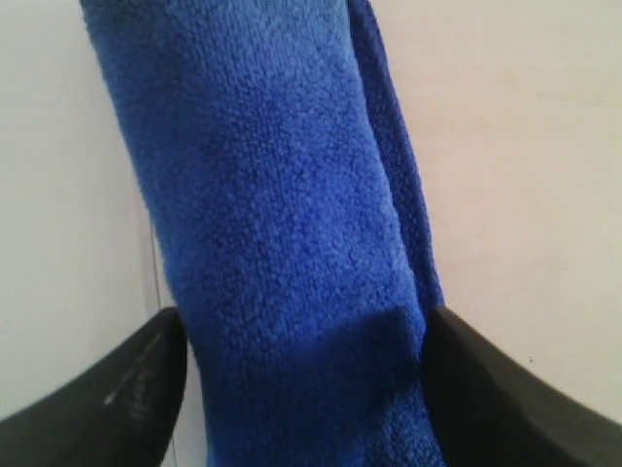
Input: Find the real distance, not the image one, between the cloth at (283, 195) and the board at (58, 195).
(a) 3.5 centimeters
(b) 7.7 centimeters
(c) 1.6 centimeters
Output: (b)
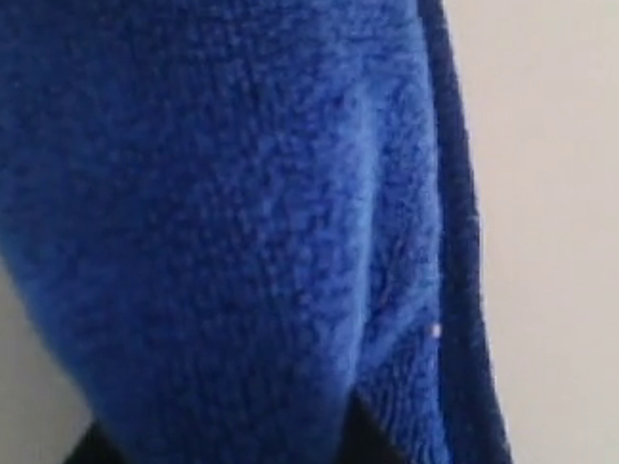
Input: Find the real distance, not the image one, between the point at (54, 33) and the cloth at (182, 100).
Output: 1.4 centimeters.
